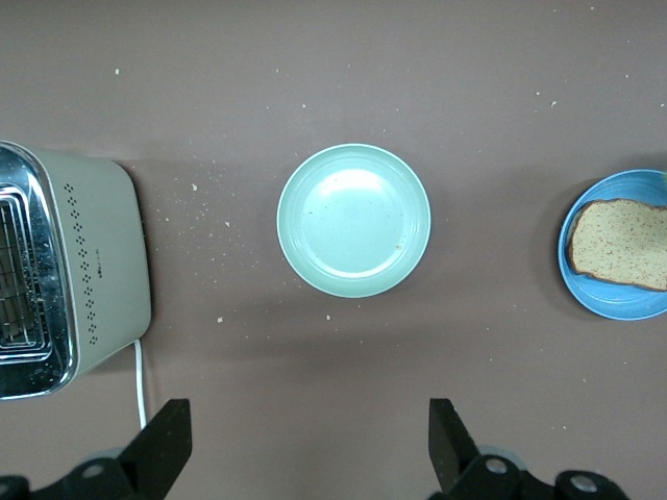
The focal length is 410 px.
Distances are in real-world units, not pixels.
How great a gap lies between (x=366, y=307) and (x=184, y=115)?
0.350 m

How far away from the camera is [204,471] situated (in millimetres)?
589

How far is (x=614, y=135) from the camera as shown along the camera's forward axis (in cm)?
51.9

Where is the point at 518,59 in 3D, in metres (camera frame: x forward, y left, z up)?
(0.509, -0.231, 0.248)

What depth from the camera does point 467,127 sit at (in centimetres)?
52.1

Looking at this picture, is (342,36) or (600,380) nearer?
(342,36)

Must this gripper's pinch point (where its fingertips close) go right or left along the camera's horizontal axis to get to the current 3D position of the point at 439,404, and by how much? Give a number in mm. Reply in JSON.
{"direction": "right", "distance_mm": 47}

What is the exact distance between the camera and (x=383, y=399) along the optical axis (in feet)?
1.873

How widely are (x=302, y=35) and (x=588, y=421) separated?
0.657m

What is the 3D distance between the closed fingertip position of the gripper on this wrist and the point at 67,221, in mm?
345

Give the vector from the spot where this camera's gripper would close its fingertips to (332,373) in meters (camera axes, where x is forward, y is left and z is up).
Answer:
(0.403, -0.005, -0.105)

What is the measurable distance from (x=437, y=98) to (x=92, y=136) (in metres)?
0.454

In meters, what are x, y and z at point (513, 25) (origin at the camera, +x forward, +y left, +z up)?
(0.504, -0.223, 0.289)

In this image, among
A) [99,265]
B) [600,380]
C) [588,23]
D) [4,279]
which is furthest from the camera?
[600,380]

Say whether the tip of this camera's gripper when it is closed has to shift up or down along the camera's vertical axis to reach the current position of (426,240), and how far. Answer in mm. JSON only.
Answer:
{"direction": "up", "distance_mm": 81}

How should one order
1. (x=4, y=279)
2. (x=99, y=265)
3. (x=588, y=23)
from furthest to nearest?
(x=588, y=23) → (x=99, y=265) → (x=4, y=279)

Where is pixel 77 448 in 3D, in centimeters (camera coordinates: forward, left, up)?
(58.6, 38.0, -28.4)

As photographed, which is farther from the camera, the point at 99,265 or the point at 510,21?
the point at 510,21

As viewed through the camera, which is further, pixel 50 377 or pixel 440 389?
pixel 440 389

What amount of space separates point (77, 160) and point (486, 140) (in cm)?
48.5

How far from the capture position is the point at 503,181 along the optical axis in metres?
0.529

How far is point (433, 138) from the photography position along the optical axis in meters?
0.523

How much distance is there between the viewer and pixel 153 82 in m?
0.518

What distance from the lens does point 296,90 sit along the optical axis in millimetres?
518

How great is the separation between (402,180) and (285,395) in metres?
0.338

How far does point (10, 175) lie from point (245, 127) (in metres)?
0.258

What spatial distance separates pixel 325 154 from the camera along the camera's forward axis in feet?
1.669
